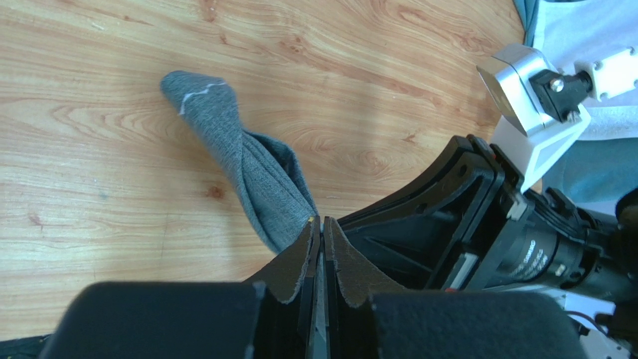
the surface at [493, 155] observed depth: 19.4cm.
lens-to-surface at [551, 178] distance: 43.2cm.
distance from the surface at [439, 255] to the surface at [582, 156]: 34.3cm.
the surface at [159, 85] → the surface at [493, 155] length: 26.0cm.
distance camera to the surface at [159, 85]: 27.0cm.
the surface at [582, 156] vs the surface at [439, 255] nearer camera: The surface at [439, 255].
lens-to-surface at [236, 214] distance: 31.6cm.
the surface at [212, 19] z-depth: 28.9cm.
